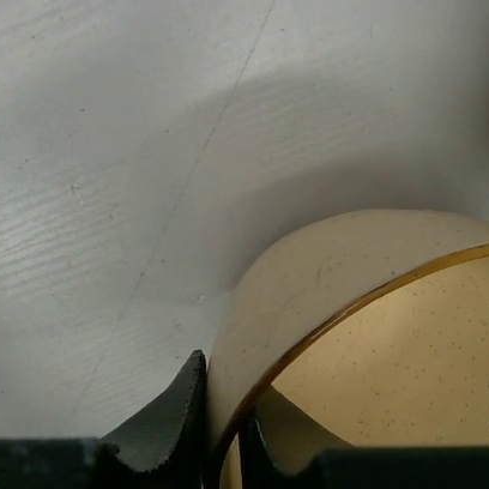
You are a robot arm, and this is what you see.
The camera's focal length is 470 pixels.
I need to move sideways to line up with the tan bowl seen at (393, 326), and the move is 6 centimeters to the right.
The camera depth at the tan bowl seen at (393, 326) is 17 centimeters.
